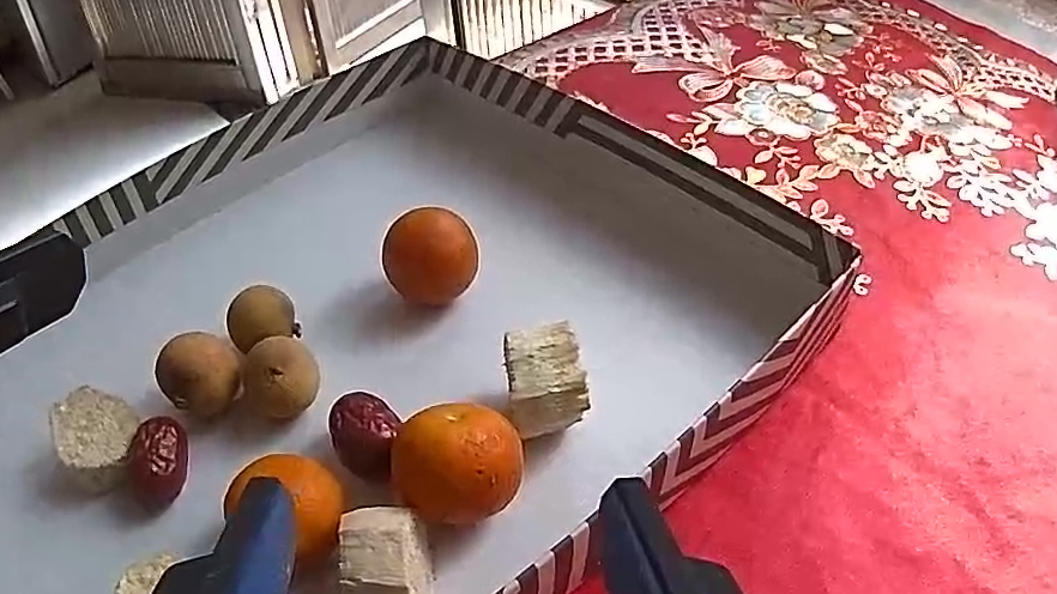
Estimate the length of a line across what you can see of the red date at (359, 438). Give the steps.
True size ≈ 2.2 cm
Endpoints: (351, 471), (371, 395)
Apparent size = √((371 − 351)² + (471 − 395)²) = 79 px
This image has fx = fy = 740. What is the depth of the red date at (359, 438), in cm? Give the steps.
Depth = focal length × true size / apparent size = 740 × 2.2 / 79 = 20.6 cm
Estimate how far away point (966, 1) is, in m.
0.404
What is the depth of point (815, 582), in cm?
16.9
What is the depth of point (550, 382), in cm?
19.4
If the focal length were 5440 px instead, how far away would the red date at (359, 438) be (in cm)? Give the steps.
Depth = focal length × true size / apparent size = 5440 × 2.2 / 79 = 151.5 cm
